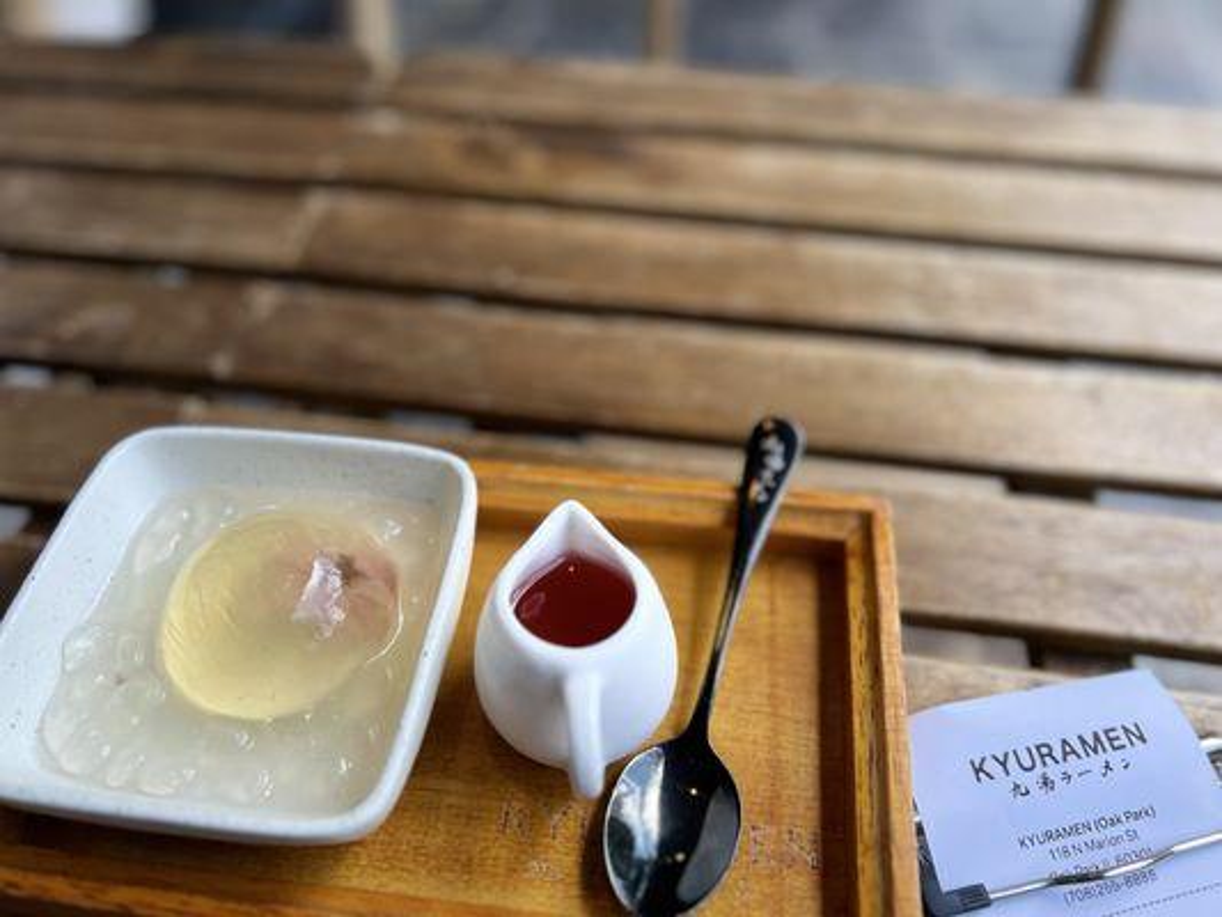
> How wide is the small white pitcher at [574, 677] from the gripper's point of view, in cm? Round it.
5 cm
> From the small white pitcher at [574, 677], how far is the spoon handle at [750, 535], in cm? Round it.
10 cm
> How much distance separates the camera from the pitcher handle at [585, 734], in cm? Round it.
41 cm
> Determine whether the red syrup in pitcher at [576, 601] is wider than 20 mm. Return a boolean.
True
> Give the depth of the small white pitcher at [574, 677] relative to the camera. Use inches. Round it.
16 in
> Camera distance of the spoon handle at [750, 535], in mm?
499 mm
